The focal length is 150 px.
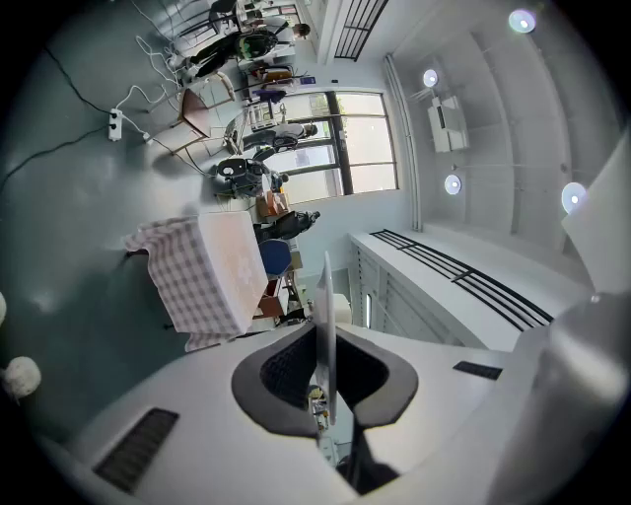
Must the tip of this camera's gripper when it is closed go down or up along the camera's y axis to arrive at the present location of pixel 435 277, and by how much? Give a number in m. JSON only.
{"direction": "down", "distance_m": 0.319}

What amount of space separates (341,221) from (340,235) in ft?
1.40

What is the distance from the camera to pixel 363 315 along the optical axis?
17.581 ft

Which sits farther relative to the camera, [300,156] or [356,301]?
[356,301]

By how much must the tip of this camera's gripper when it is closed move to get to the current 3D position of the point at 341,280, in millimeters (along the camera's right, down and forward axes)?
(848, 973, 4921)

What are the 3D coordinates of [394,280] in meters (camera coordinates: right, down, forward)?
(1.517, 0.578, 2.671)

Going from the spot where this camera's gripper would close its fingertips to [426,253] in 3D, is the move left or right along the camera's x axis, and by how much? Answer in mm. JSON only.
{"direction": "right", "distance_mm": 2280}

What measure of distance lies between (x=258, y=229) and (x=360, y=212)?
337.8 cm

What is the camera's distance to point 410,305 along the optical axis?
7.277 ft

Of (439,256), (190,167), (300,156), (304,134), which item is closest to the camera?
(190,167)

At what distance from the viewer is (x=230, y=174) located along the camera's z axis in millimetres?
1873

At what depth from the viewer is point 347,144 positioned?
12.575 ft

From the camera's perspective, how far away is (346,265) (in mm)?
4855

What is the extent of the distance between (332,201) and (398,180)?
2.41m

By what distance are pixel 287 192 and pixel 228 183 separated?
7.874 ft

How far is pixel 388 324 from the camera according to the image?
3.17 metres

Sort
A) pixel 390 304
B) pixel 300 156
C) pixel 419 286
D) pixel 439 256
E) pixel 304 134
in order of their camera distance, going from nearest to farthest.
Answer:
1. pixel 419 286
2. pixel 304 134
3. pixel 439 256
4. pixel 390 304
5. pixel 300 156

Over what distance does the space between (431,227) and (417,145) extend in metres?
2.57

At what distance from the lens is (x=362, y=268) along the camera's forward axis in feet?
14.82

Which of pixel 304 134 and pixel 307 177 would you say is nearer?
pixel 304 134

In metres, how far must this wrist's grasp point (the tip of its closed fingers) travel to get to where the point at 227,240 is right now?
0.76

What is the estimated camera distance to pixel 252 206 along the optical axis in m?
2.86

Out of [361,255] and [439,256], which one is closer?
[439,256]

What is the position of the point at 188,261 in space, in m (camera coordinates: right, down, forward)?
(-0.557, 0.048, 0.530)

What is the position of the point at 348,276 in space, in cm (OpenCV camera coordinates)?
(109.2, 88.8, 501.2)

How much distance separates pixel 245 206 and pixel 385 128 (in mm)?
4817

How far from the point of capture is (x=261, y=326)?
8.646 feet
